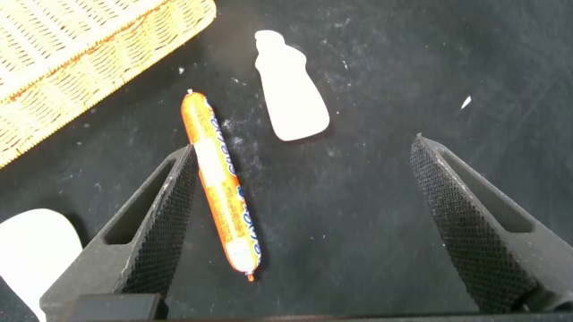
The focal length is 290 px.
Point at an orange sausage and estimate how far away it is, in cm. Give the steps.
Location: (221, 182)
Opposite edges: (190, 91), (252, 280)
Span in the image = sqrt((252 - 190)^2 + (280 - 91)^2) = 199 px
Actual span: about 17.5 cm
Depth = focal length * actual span / span in the image = 290 * 17.5 / 199 = 25.5 cm
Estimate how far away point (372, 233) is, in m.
0.271
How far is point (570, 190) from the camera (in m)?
0.317
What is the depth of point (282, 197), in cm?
27.0
